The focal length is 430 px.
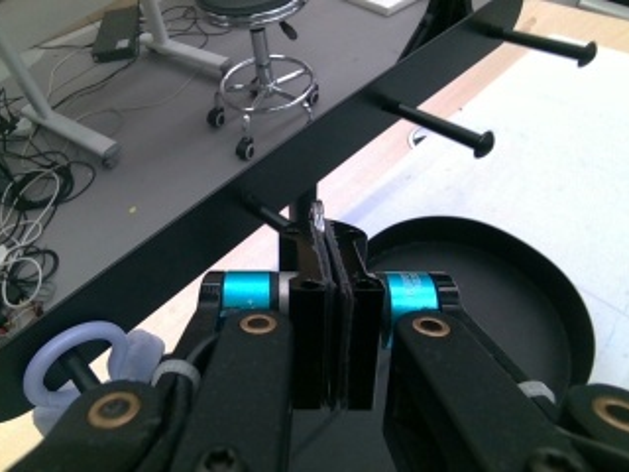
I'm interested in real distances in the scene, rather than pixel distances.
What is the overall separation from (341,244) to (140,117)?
1.68 metres

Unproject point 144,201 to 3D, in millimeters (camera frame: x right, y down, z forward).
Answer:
(-534, -108, 1288)

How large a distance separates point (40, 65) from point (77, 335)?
2294 millimetres

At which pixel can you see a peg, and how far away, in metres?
(437,126), 0.147 metres

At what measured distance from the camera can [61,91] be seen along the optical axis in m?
1.71

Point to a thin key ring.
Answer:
(317,219)

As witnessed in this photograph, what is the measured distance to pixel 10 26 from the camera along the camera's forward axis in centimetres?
123.5

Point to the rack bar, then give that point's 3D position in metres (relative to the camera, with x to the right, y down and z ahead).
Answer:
(272, 176), at (-0.013, -0.019, 0.131)

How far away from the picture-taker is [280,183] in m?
0.14

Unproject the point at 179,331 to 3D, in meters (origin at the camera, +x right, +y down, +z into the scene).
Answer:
(-0.103, 0.073, 0.316)

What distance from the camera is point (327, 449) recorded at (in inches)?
9.92

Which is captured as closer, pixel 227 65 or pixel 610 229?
pixel 610 229

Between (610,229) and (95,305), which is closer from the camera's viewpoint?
(95,305)

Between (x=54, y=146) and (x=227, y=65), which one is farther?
(x=227, y=65)

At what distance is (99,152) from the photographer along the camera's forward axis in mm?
1341

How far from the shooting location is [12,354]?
0.308 ft

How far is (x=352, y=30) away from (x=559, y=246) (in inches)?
71.90

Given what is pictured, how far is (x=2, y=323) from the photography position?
3.335ft

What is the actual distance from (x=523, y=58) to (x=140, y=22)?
79.52 inches

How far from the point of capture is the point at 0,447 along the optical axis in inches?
10.65
